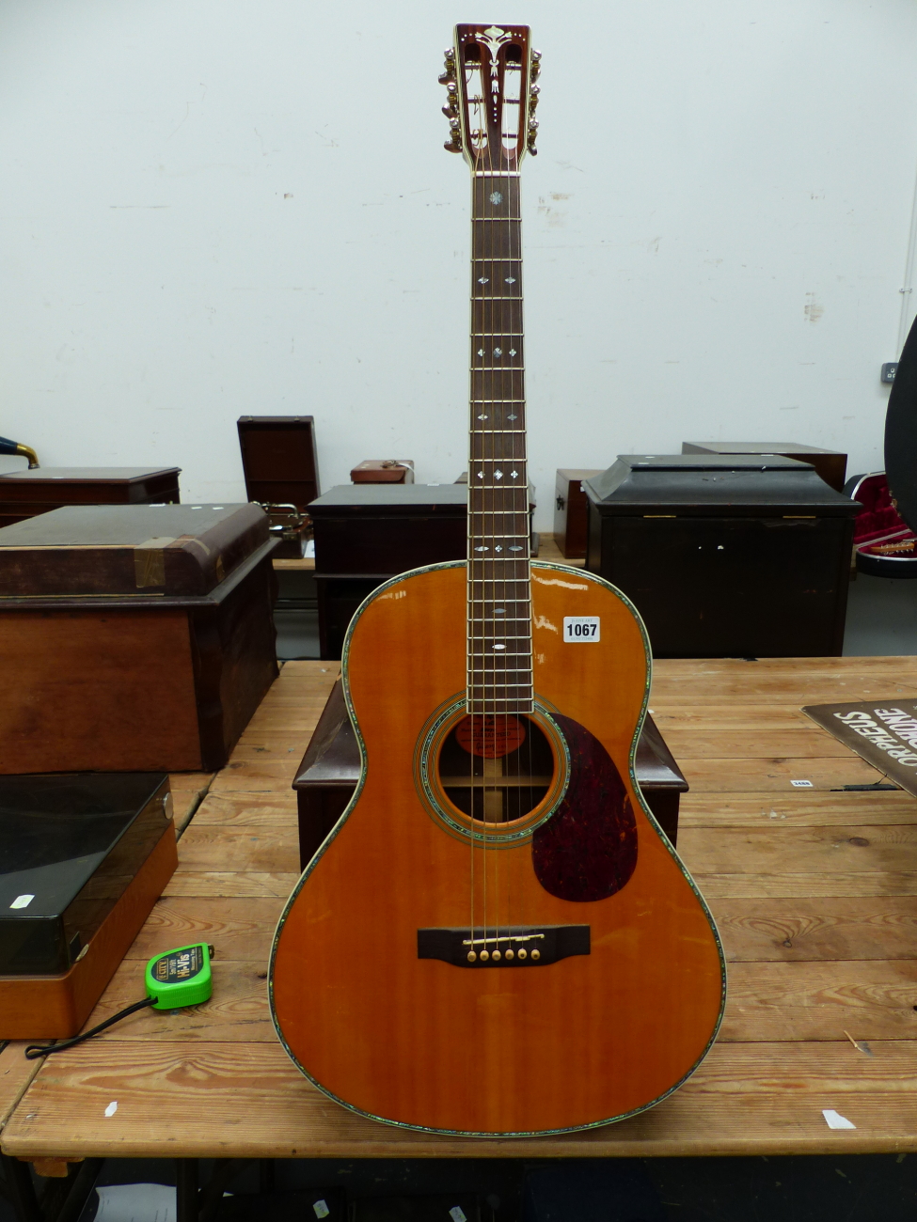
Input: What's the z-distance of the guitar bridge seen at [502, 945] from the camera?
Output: 74.5 cm
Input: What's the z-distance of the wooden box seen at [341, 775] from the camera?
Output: 92.0 cm
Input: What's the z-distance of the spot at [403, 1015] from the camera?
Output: 74.6 cm
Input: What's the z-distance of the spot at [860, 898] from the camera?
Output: 104.1 cm
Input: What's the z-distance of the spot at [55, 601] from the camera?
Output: 124.6 cm
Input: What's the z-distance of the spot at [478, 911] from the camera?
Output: 75.8 cm
